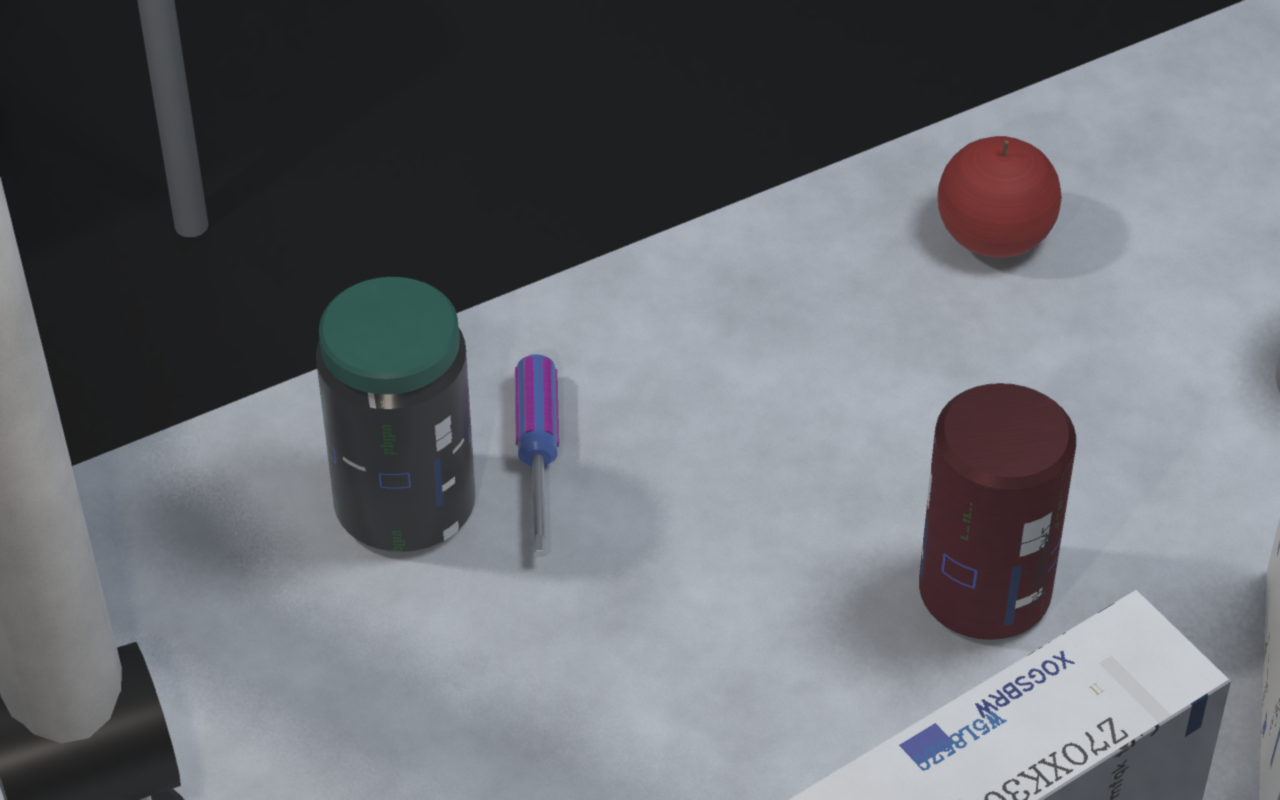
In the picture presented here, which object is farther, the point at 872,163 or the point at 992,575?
the point at 872,163

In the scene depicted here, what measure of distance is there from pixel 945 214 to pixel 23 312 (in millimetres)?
626

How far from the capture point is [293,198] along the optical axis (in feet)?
8.423

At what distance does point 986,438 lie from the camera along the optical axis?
1414 mm

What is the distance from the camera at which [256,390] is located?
2423mm

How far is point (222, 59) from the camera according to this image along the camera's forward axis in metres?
2.683

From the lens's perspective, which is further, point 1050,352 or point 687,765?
point 1050,352

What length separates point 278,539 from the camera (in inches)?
60.30

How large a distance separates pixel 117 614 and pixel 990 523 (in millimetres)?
432

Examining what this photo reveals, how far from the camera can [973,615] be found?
4.828 feet

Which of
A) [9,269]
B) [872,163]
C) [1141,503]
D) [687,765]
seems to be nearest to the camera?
[9,269]

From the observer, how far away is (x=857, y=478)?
61.32 inches

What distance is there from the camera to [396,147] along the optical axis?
260.8cm

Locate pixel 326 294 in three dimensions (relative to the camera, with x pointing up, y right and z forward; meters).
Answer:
(0.086, -0.257, 2.493)

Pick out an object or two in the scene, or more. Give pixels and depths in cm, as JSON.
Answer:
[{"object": "screwdriver", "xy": [537, 430], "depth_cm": 155.2}]

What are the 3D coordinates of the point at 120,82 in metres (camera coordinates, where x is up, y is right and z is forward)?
(0.278, -0.455, 2.664)

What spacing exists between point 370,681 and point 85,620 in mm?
249

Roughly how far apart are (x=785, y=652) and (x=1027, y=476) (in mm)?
163
